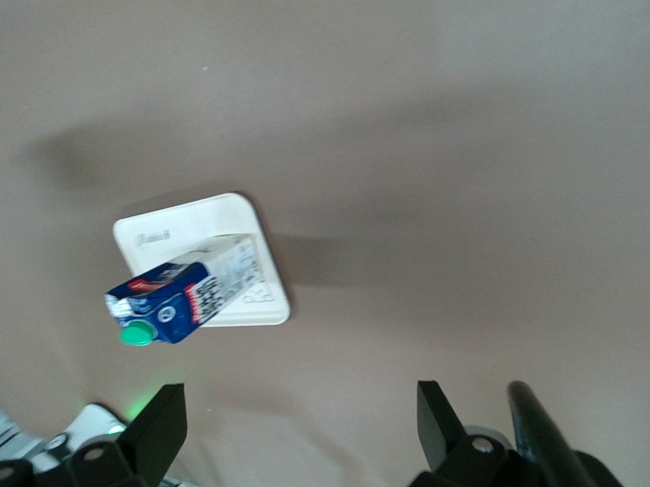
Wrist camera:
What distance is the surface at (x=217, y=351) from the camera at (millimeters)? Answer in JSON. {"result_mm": 722}
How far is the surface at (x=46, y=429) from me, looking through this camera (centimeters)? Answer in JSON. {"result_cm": 123.9}
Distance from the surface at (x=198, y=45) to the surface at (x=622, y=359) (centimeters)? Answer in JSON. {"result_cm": 62.7}
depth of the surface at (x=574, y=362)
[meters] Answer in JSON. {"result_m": 0.464}
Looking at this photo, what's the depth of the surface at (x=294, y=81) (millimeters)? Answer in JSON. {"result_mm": 460}
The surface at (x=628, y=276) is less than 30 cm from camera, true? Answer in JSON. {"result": false}
